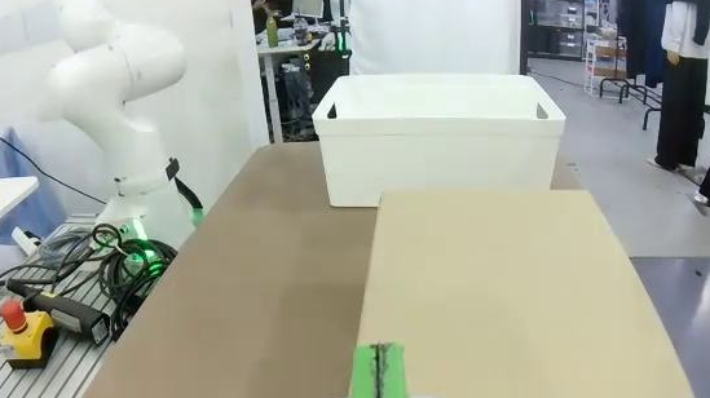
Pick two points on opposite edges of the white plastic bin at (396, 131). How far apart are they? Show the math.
Actual size: about 33.2 cm
Edge pixels: (320, 143), (561, 133)
Apparent size = sqrt((561 - 320)^2 + (143 - 133)^2) = 241 px
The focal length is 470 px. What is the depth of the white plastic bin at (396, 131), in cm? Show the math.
Distance = focal length * actual size / apparent size = 470 * 33.2 / 241 = 64.7 cm
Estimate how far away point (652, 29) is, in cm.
378.8
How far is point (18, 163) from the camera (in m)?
1.943
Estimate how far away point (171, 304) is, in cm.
53.4
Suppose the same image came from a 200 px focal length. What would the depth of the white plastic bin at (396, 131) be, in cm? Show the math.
Distance = focal length * actual size / apparent size = 200 * 33.2 / 241 = 27.6 cm
